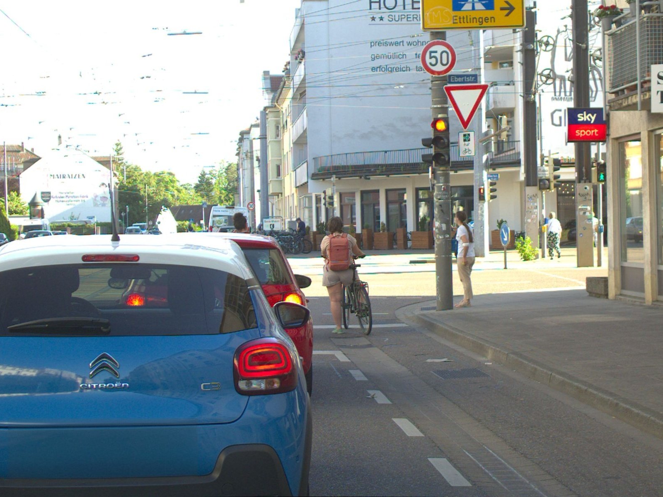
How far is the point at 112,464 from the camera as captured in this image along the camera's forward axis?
5533 millimetres

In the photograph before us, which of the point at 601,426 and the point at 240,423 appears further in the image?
the point at 601,426

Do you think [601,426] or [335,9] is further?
[335,9]

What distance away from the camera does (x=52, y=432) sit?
18.1 ft

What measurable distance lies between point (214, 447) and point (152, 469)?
26 cm

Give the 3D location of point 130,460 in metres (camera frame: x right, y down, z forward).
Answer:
(-0.78, 0.82, 5.53)

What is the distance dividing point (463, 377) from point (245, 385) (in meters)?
8.85

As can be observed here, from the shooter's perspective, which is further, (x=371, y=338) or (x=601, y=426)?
(x=371, y=338)

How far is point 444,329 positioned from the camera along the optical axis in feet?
67.0

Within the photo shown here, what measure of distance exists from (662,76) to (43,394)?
15.0 meters

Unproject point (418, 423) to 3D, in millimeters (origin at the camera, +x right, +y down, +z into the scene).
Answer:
(684, 1372, 11188)

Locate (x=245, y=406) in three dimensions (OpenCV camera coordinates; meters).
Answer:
(-0.34, 0.63, 5.67)

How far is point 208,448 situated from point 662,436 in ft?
17.2

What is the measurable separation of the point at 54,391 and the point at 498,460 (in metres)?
4.48

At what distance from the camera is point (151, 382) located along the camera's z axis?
5617 mm

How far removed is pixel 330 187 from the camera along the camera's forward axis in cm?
7410

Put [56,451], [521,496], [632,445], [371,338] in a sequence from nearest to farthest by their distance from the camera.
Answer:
[56,451], [521,496], [632,445], [371,338]

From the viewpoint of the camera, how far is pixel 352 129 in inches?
2910

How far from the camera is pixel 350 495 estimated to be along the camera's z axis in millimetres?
8148

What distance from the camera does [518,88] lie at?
65.5m

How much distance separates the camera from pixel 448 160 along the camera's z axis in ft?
244

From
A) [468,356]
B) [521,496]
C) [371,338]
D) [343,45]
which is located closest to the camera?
[521,496]

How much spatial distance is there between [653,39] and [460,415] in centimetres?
915
